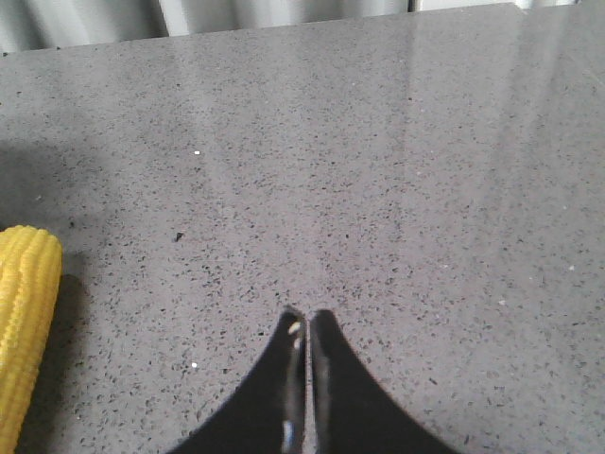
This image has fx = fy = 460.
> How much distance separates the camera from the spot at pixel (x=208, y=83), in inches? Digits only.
18.1
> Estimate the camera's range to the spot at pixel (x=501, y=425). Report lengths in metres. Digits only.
0.204
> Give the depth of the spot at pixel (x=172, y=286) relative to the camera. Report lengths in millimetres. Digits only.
273
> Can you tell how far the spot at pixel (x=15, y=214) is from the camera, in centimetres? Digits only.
33.0
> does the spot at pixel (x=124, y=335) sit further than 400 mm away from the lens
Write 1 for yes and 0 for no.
0
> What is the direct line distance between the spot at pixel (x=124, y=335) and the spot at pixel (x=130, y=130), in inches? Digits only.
8.4
